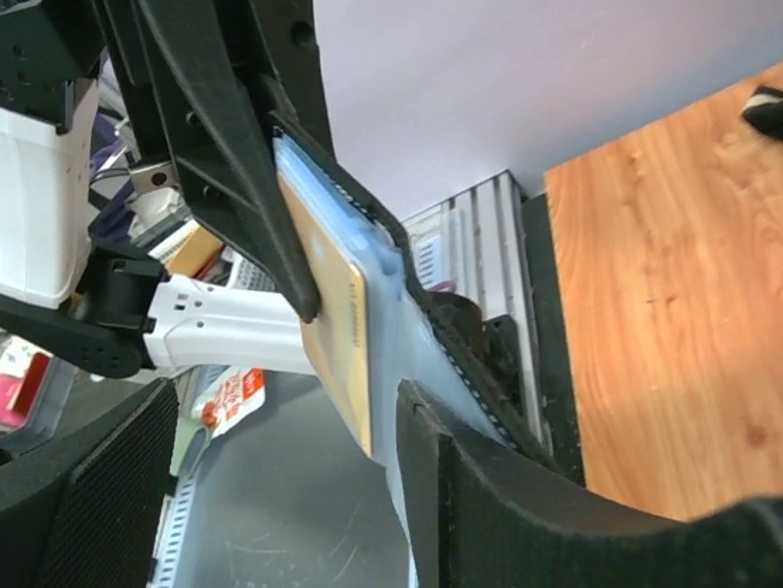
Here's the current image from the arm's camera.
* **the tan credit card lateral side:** right
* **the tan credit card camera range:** 18 cm
